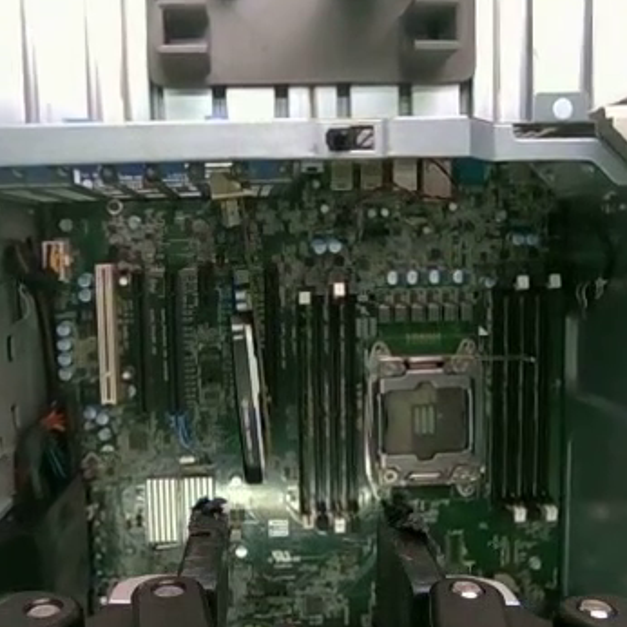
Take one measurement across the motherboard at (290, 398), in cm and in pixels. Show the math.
Real size ≈ 31.2 cm
Endpoints: (65, 406), (558, 390)
Apparent size = √((558 - 65)² + (406 - 390)²) = 493 px
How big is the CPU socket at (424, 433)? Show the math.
Real size ≈ 8.3 cm
Endpoints: (424, 356), (424, 484)
Apparent size = 484 - 356 = 128 px
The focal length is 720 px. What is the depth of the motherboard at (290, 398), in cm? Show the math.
Depth = focal length · real size / apparent size = 720 · 31.2 / 493 = 45.6 cm
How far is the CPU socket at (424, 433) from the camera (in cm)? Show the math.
Depth = focal length · real size / apparent size = 720 · 8.3 / 128 = 46.7 cm
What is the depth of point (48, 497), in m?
0.39
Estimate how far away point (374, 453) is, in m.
0.46
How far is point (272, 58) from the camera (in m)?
0.45
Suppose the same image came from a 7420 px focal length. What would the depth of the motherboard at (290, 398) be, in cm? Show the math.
Depth = focal length · real size / apparent size = 7420 · 31.2 / 493 = 469.6 cm
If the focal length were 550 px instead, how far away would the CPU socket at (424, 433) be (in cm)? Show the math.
Depth = focal length · real size / apparent size = 550 · 8.3 / 128 = 35.7 cm
